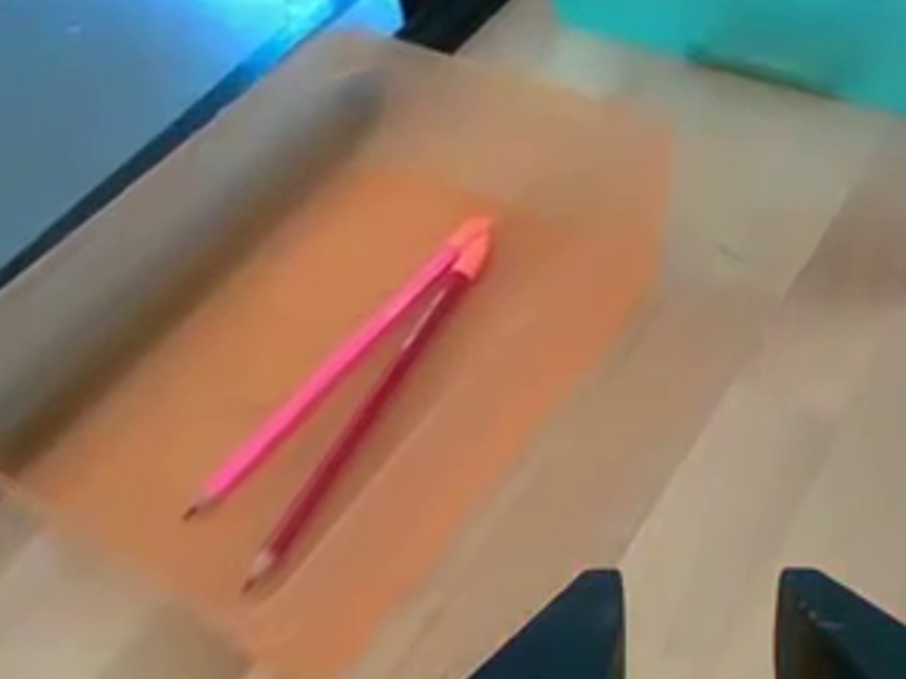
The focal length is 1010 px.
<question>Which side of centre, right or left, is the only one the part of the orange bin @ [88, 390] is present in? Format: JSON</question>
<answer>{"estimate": "left"}</answer>
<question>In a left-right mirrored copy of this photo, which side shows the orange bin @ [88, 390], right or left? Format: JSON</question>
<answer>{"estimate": "right"}</answer>
